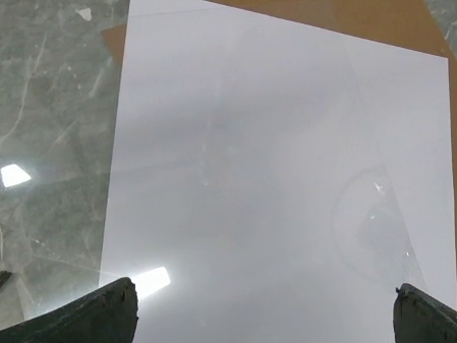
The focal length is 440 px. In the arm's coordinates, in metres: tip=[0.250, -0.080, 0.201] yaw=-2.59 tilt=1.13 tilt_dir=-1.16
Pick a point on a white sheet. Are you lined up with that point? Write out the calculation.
White sheet: at (279, 202)
Spot straight below the gripper: (200, 314)
Gap right in the picture ~ 0.058 m
Gap up in the picture ~ 0.093 m
Picture right, in the arm's axes = (cos(yaw), sin(yaw)) = (cos(-2.59), sin(-2.59)) = (-0.852, -0.524)
Picture up, in the arm's axes = (-sin(yaw), cos(yaw)) = (0.524, -0.852)
Move = gap right * picture right + gap up * picture up = 0.058 * (-0.852, -0.524) + 0.093 * (0.524, -0.852) = (-0.001, -0.110) m
Goal = tip + move = (0.250, -0.080) + (-0.001, -0.110) = (0.249, -0.190) m
Length of the move = sqrt((-0.001)**2 + (-0.110)**2) = 0.110 m
Lined up (within 0.02 m)? 0.110 >= 0.02, so no
